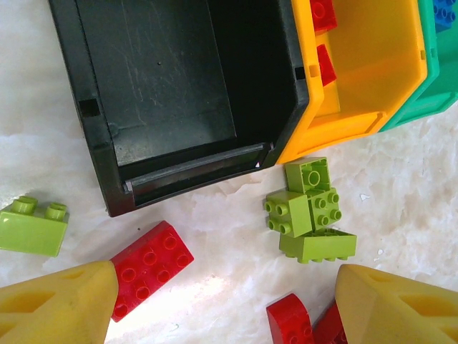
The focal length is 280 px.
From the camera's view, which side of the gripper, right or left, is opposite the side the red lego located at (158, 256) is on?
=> Right
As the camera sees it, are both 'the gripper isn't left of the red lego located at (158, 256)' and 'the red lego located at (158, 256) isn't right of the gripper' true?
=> Yes
